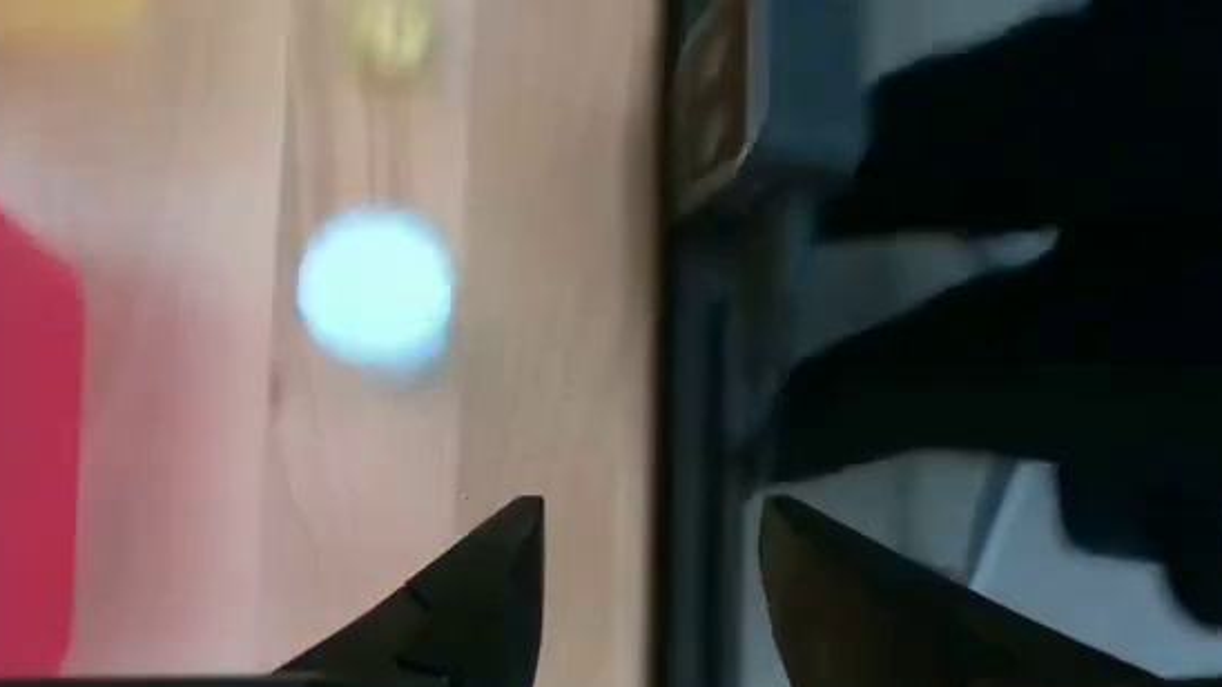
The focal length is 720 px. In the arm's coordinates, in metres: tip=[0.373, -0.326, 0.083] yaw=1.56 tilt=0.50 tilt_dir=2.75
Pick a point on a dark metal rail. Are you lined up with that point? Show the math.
Dark metal rail: pixel (699, 335)
Going straight down, the gripper lands at: (558, 518)
Offset right in the picture ≈ 0.036 m
Offset up in the picture ≈ 0.049 m
Picture right, in the arm's axes = (cos(yaw), sin(yaw)) = (cos(1.56), sin(1.56)) = (0.011, 1.000)
Picture up, in the arm's axes = (-sin(yaw), cos(yaw)) = (-1.000, 0.011)
Move = offset right × picture right + offset up × picture up = 0.036 × (0.011, 1.000) + 0.049 × (-1.000, 0.011) = (-0.049, 0.037) m
Target = tip + move = (0.373, -0.326) + (-0.049, 0.037) = (0.324, -0.289) m
Length of the move = √((-0.049)² + 0.037²) = 0.061 m
Lined up (within 0.02 m)? 0.061 ≥ 0.02, so no
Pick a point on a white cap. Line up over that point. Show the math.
White cap: pixel (375, 284)
Going straight down, the gripper lands at: (558, 518)
Offset right in the picture ≈ -0.048 m
Offset up in the picture ≈ 0.058 m
Picture right, in the arm's axes = (cos(yaw), sin(yaw)) = (cos(1.56), sin(1.56)) = (0.011, 1.000)
Picture up, in the arm's axes = (-sin(yaw), cos(yaw)) = (-1.000, 0.011)
Move = offset right × picture right + offset up × picture up = -0.048 × (0.011, 1.000) + 0.058 × (-1.000, 0.011) = (-0.059, -0.047) m
Target = tip + move = (0.373, -0.326) + (-0.059, -0.047) = (0.314, -0.373) m
Length of the move = √((-0.059)² + (-0.047)²) = 0.075 m
Lined up before moving (within 0.02 m)? 0.075 ≥ 0.02, so no
